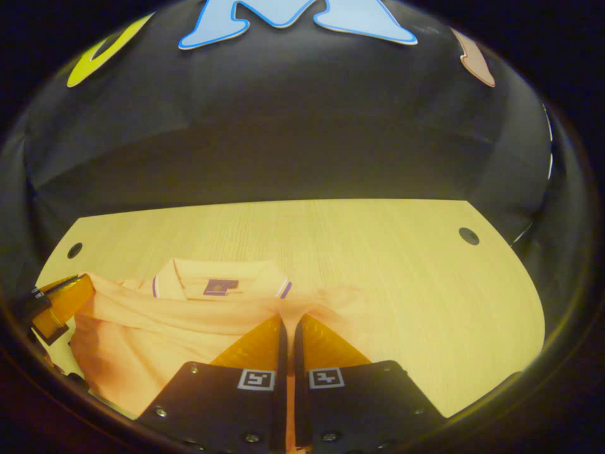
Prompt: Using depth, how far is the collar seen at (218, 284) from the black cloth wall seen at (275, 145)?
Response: 231 mm

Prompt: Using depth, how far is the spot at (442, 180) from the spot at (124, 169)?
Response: 642 mm

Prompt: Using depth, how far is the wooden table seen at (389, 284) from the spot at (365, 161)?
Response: 222 mm

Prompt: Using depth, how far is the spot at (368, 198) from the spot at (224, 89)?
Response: 330 mm

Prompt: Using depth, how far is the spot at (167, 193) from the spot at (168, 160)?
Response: 78 mm

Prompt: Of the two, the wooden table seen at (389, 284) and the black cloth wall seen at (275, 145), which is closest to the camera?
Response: the wooden table

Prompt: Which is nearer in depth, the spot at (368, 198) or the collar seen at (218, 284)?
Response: the collar seen at (218, 284)

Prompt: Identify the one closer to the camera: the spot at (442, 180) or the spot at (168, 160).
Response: the spot at (168, 160)

